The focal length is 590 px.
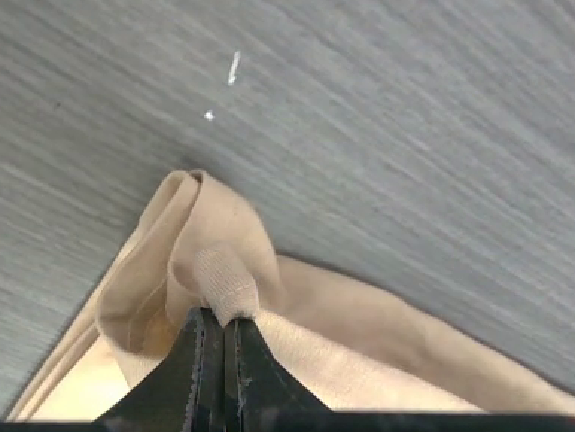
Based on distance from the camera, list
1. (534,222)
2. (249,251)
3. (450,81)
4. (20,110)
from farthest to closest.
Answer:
1. (534,222)
2. (450,81)
3. (249,251)
4. (20,110)

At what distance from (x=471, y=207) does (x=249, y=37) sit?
4.45 inches

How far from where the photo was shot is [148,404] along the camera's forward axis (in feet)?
0.267

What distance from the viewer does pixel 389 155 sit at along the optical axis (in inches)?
8.91

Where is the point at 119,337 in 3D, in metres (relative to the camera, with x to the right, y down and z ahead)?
(-0.055, 0.040, 0.186)

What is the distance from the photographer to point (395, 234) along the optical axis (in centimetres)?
23.5

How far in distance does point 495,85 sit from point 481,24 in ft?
0.077

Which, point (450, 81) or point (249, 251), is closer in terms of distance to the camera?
point (249, 251)

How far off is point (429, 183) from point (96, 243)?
0.422 ft

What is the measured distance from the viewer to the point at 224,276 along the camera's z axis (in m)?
0.150

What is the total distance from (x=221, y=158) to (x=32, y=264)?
7.4 centimetres

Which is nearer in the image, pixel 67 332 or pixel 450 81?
pixel 67 332

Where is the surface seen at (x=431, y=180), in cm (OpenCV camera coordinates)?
(5.5, -1.3, 23.5)

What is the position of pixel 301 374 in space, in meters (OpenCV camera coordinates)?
(0.005, 0.055, 0.202)

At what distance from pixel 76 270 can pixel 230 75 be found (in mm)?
85

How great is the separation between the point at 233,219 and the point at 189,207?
16 mm

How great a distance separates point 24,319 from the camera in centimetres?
19.2

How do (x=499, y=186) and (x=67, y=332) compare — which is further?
(x=499, y=186)

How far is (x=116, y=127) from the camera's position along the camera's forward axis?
19.0cm

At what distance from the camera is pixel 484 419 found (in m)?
0.035

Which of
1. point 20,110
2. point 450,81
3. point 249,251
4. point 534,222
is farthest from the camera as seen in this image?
point 534,222

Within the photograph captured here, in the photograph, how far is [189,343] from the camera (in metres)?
0.111

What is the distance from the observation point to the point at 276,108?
0.207 metres
